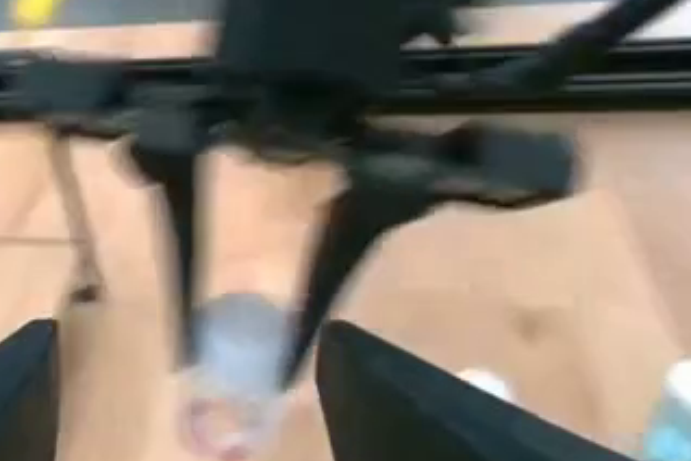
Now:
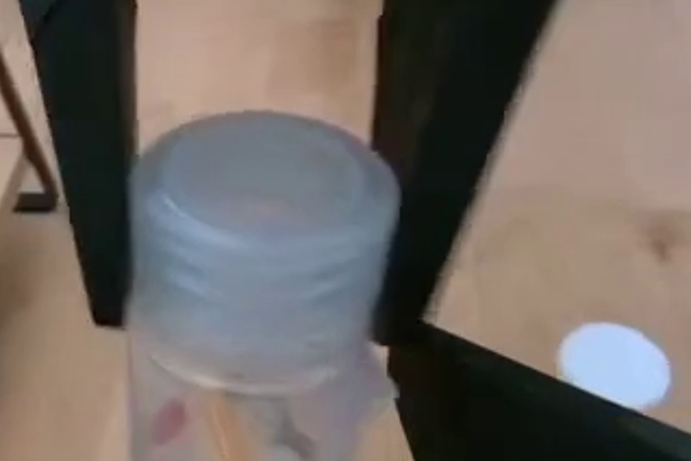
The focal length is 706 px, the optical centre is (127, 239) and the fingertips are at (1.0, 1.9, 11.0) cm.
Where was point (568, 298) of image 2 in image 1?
[457, 355]
